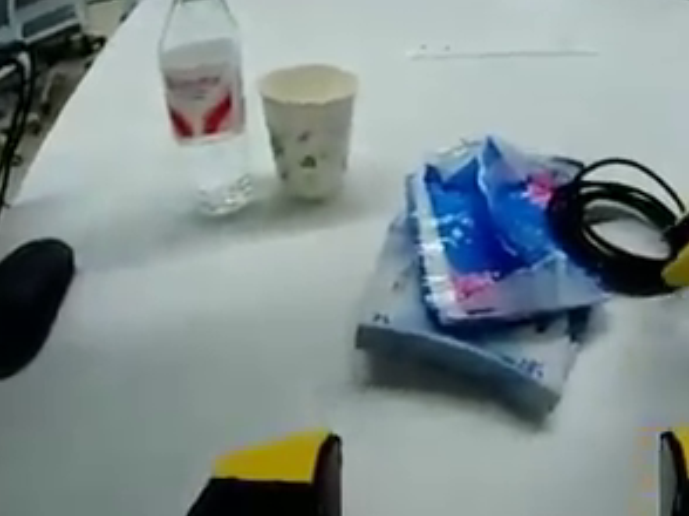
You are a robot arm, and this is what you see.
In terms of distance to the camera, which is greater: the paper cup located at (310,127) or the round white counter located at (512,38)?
the round white counter

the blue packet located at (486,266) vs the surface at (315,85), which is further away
the surface at (315,85)

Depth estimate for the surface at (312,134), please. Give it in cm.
31.5 cm

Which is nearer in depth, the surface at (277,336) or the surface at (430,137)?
the surface at (277,336)

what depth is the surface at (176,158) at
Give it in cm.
41.5 cm

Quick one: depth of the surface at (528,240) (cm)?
24.9 cm

